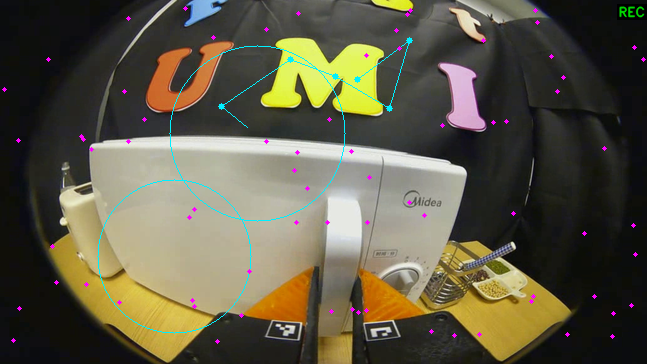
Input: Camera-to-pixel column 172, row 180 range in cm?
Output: roughly 11.8 cm
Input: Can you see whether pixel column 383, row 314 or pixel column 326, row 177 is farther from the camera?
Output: pixel column 326, row 177
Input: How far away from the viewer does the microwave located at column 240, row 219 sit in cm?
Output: roughly 12.4 cm
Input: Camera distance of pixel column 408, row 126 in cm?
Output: roughly 48.9 cm
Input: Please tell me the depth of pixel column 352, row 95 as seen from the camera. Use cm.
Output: roughly 48.4 cm
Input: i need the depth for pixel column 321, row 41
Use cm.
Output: roughly 45.3 cm
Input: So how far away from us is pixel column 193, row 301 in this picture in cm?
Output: roughly 14.9 cm
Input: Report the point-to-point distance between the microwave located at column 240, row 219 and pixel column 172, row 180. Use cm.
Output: roughly 6.5 cm
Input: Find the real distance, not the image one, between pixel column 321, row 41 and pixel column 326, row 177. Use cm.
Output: roughly 57.6 cm
